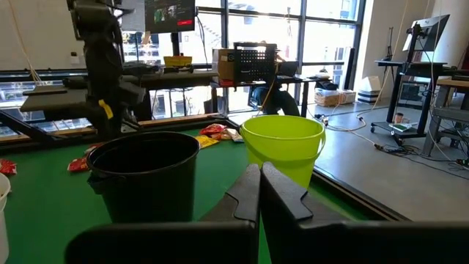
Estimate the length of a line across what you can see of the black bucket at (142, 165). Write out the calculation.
Physical span ≈ 12.5 cm
Opposite edges: (88, 178), (193, 176)
Apparent span = sqrt((193 - 88)^2 + (178 - 176)^2) = 105 px
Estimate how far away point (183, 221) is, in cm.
33.5
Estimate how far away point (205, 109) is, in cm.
285.7
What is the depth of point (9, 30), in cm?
231.8
